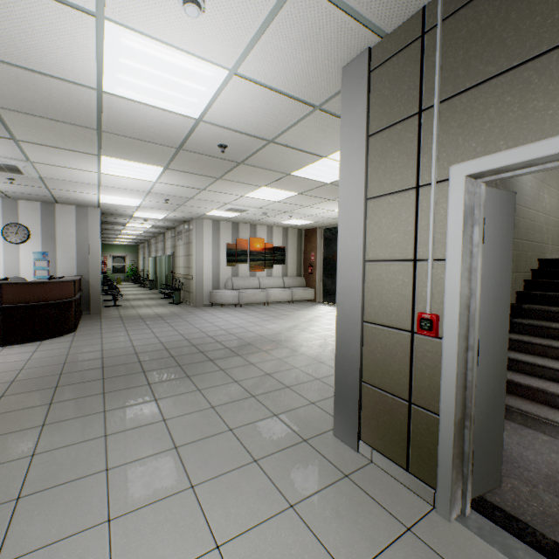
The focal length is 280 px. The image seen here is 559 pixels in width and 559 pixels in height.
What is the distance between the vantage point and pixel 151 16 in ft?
6.41

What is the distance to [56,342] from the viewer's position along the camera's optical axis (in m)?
5.49

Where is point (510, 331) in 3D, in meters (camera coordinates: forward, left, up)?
(3.84, -3.17, -0.71)

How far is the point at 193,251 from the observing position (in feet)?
34.6

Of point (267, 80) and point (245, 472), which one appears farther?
point (267, 80)

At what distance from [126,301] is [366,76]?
477 inches

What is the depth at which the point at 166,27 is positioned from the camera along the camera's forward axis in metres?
2.04

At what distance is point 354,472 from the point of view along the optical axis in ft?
6.98

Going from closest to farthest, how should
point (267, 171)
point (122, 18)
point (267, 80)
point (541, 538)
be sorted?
1. point (541, 538)
2. point (122, 18)
3. point (267, 80)
4. point (267, 171)

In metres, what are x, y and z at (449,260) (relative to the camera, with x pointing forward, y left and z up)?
(1.70, -1.03, 0.11)

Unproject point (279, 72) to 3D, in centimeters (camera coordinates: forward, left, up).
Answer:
(251, 0, 185)

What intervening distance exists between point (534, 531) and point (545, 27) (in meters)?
2.75

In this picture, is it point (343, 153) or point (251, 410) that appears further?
point (251, 410)

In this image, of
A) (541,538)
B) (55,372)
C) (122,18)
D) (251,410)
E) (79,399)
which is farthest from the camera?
(55,372)

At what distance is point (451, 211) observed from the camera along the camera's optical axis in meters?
1.68

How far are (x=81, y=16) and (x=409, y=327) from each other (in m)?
3.17

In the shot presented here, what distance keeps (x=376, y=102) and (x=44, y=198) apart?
8868 mm

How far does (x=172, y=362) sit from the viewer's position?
14.6 feet

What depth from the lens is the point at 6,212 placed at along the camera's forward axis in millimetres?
7559

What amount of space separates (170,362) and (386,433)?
11.4 ft

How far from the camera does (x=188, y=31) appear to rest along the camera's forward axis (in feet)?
6.82

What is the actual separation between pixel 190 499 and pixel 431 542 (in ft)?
4.86
